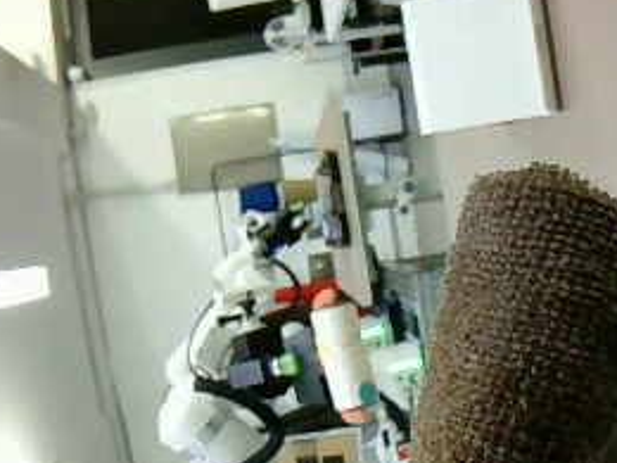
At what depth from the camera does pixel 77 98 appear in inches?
237.28

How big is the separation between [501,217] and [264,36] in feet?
19.542

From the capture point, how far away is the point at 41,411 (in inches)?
180.90

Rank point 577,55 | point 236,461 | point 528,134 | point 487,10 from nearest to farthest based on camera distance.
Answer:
point 577,55
point 487,10
point 528,134
point 236,461

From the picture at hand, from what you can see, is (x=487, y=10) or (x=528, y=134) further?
(x=528, y=134)

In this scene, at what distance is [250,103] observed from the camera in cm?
600.4

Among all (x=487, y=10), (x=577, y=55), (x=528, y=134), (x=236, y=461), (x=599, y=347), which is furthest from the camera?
(x=236, y=461)

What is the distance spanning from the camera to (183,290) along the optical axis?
5946 millimetres

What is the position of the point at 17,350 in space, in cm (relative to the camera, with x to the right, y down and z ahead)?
(-156.0, 59.8, 442.6)

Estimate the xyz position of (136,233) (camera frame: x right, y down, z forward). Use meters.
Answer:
(-1.202, 0.003, 5.976)

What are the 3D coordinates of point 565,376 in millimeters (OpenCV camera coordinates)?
(36, 20, 116)

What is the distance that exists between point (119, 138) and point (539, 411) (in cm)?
609.8

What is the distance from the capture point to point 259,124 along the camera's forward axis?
5.994m

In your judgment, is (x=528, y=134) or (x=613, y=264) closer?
(x=613, y=264)

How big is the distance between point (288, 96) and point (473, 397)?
19.554ft

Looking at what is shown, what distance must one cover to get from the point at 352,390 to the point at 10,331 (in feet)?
12.889

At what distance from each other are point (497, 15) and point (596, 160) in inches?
5.52

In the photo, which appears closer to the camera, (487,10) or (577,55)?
(577,55)

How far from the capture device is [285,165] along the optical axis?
235.05 inches

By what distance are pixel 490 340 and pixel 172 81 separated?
6.086 m

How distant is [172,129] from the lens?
601.1 cm

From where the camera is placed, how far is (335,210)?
8.694ft

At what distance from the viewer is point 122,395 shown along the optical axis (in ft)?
19.408
